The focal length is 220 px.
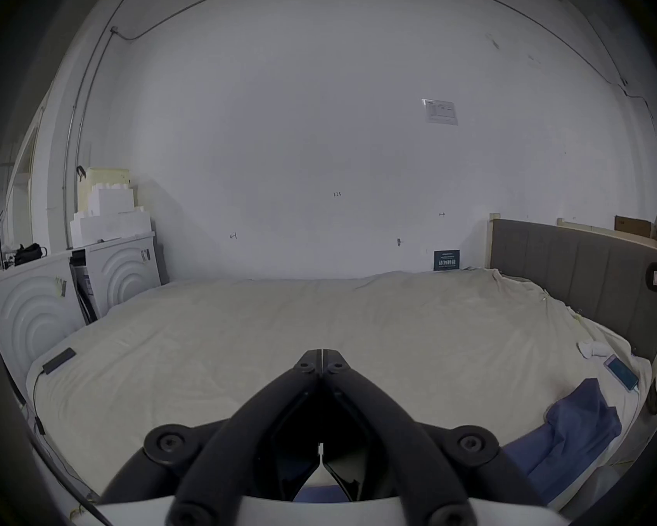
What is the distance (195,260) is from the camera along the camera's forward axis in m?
1.31

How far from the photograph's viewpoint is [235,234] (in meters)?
1.25

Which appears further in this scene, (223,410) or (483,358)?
(483,358)

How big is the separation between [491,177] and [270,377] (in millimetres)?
1544

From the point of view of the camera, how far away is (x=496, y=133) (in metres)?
1.00

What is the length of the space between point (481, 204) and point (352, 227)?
834mm

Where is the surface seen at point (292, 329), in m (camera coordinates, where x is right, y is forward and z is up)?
(-0.112, 0.662, -0.210)

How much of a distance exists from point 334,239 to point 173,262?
1.16 m

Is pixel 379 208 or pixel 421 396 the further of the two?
pixel 379 208

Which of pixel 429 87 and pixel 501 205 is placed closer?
pixel 429 87

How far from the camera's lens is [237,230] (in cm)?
124.6

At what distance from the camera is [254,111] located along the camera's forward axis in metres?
1.07

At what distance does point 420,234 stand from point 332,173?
2.001 ft

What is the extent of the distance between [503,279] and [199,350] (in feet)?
4.15

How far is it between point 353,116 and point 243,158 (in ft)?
2.27

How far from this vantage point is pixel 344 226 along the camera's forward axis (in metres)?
1.21

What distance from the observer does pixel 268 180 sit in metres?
1.17

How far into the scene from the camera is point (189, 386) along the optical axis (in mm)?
391

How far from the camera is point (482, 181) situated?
3.567 feet

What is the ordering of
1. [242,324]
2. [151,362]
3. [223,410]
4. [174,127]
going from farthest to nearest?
[174,127] → [242,324] → [151,362] → [223,410]

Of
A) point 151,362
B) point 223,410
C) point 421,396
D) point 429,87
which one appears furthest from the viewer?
point 429,87

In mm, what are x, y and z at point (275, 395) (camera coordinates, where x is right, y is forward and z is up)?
(-19, 70, -49)

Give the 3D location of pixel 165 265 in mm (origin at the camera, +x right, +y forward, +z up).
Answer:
(-1199, 1334, -24)
